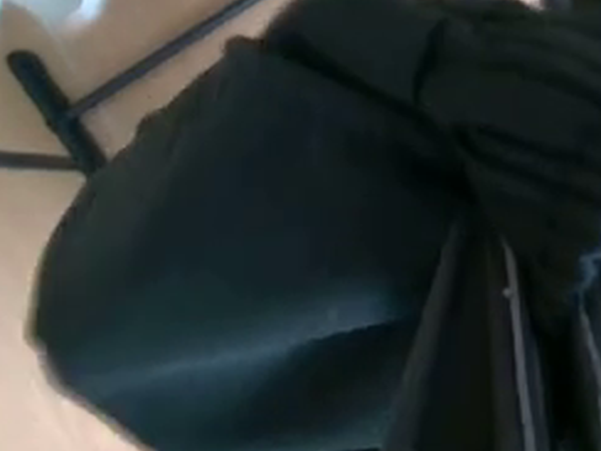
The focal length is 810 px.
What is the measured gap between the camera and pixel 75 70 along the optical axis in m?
1.375

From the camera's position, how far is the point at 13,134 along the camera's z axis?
1393mm

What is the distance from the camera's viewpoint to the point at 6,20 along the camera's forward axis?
1381 mm

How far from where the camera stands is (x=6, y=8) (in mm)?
1376

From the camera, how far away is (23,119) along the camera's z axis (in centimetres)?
139.0
